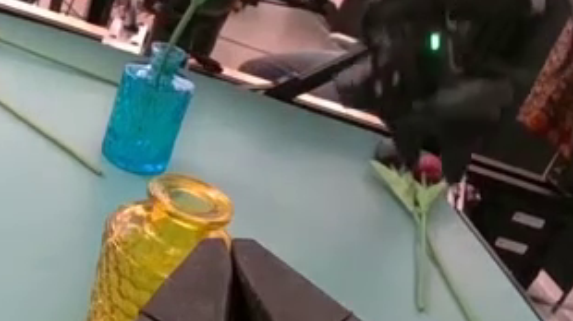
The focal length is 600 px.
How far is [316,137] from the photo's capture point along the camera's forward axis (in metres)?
0.763

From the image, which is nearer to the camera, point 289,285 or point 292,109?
point 289,285

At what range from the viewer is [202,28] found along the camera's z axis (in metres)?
0.759

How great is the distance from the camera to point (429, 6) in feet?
1.815

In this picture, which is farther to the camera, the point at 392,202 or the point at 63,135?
the point at 392,202

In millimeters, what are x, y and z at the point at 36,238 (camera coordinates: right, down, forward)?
(-168, 53, 379)

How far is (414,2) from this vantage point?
55.4 centimetres

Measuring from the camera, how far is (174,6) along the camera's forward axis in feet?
2.349

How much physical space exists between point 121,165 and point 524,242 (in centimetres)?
63.8

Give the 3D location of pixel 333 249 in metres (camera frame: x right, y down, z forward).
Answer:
(0.038, 0.077, 0.530)

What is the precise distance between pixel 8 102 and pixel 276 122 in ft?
1.094

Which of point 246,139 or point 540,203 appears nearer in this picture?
point 246,139

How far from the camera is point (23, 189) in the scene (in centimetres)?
42.2

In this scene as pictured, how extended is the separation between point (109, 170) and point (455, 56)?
0.323 metres

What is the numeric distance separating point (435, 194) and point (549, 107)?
2.957 meters

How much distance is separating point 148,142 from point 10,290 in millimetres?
203

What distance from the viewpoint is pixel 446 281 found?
0.558 metres

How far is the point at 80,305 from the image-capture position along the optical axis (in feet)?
1.126

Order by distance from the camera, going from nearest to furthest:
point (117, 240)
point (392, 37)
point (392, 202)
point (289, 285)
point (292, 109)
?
1. point (289, 285)
2. point (117, 240)
3. point (392, 37)
4. point (392, 202)
5. point (292, 109)

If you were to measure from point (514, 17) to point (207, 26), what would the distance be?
37.1 centimetres

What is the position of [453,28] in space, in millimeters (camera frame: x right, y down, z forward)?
(143, -116, 559)

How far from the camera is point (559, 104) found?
11.015ft

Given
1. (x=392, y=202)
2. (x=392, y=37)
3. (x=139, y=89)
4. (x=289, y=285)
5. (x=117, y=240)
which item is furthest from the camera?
(x=392, y=202)
